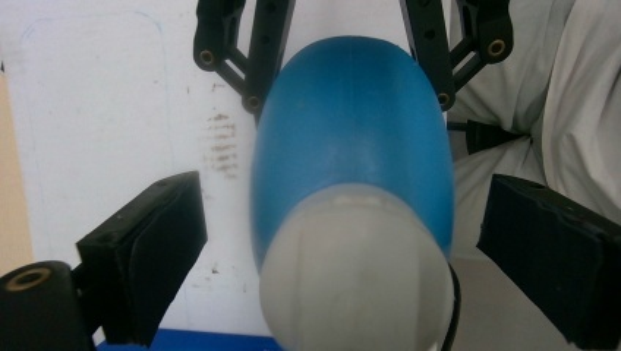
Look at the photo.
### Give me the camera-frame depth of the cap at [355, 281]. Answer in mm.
Roughly 40 mm.

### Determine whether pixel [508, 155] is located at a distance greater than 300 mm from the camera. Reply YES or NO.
YES.

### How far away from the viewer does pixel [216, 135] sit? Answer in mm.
It's roughly 354 mm from the lens.

